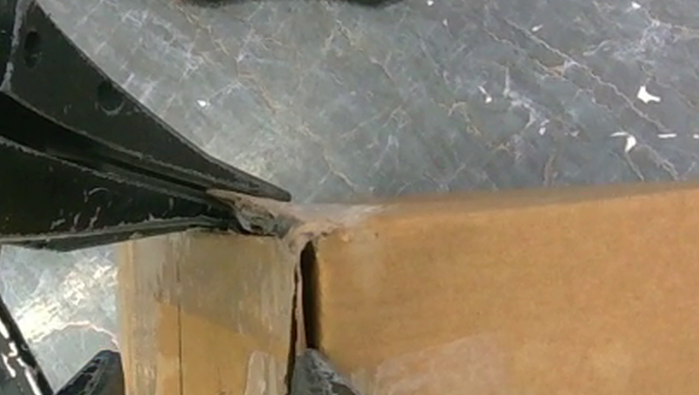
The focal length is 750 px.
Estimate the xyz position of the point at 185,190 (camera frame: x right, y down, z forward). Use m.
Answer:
(-0.046, -0.002, 0.204)

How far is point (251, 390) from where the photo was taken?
0.191 meters

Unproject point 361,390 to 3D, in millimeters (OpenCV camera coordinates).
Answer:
(2, 39, 150)

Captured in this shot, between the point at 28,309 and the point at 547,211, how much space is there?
0.331 meters

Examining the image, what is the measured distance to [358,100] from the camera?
41.6cm

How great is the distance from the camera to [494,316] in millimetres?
163

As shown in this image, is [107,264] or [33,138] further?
[107,264]

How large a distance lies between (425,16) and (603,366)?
28.0cm

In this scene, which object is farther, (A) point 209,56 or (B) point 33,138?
(A) point 209,56

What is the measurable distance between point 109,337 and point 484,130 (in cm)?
23.2

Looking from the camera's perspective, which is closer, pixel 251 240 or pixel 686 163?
pixel 251 240

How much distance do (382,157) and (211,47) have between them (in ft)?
0.375

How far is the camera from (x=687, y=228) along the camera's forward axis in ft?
0.614

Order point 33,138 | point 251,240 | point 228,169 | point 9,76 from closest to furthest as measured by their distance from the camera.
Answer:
1. point 9,76
2. point 33,138
3. point 251,240
4. point 228,169

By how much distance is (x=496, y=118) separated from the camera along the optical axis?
413 millimetres

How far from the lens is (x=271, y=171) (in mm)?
412

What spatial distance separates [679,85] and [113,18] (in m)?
0.302

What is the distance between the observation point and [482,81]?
16.38 inches

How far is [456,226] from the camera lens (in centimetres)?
16.0

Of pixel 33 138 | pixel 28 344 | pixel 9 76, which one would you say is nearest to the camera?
pixel 9 76

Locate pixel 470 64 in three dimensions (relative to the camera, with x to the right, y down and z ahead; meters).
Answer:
(0.060, -0.068, 0.418)

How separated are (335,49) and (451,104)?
0.225 feet

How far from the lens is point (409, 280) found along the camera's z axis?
0.154m
